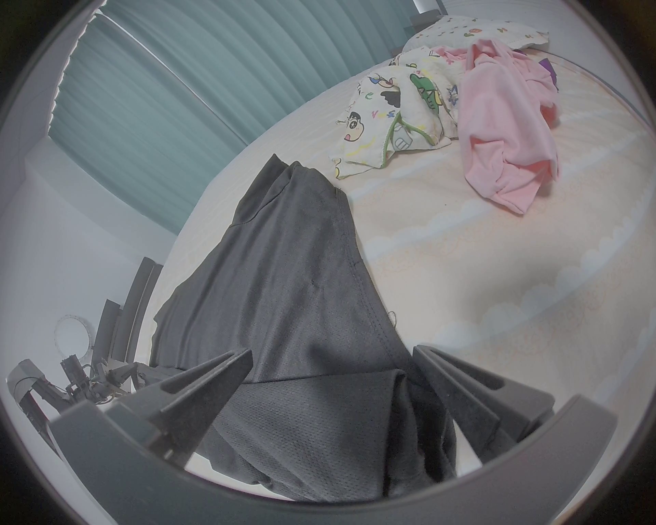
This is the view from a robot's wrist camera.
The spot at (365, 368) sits 9.2 cm from the camera.
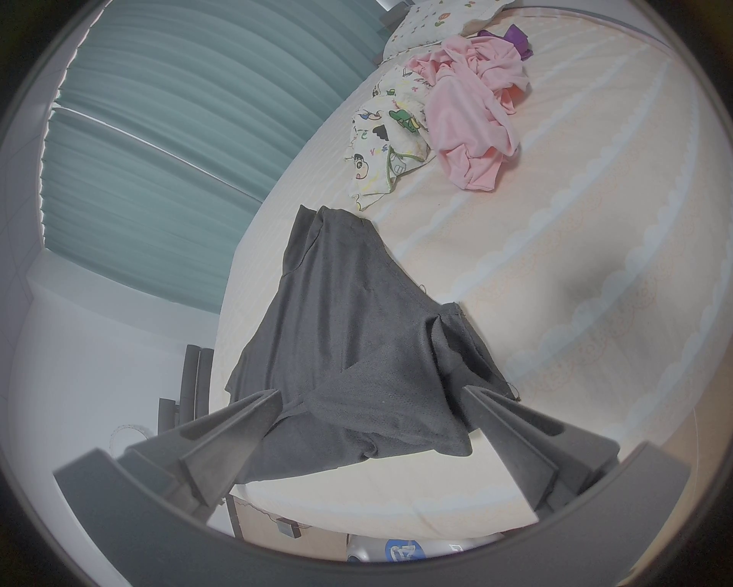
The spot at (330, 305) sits 26.0 cm from the camera.
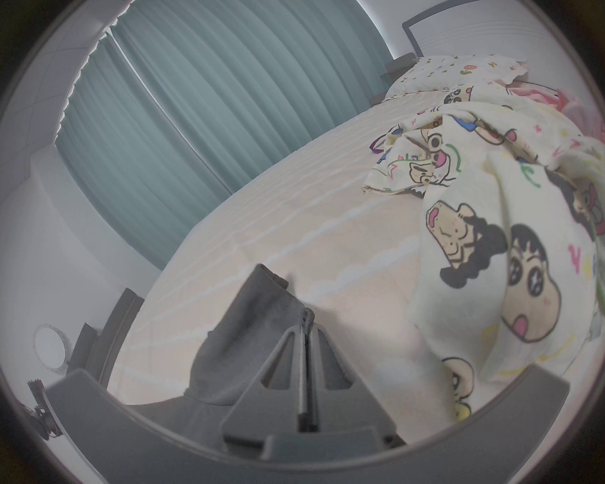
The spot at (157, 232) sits 153.0 cm from the camera.
